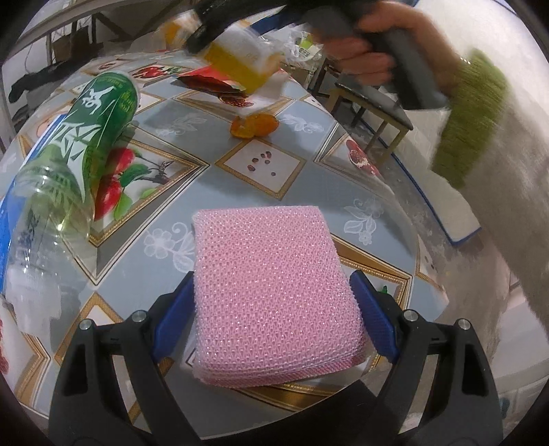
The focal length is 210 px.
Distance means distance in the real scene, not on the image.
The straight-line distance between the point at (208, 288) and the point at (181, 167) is 4.7 inches.
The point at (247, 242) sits 4.3 inches from the camera.
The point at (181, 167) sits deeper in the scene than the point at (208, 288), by 3.0 inches.
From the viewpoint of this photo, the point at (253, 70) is 6.2 inches away.
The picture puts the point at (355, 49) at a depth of 4.3 inches.
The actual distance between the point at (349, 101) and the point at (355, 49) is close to 72.7 inches.
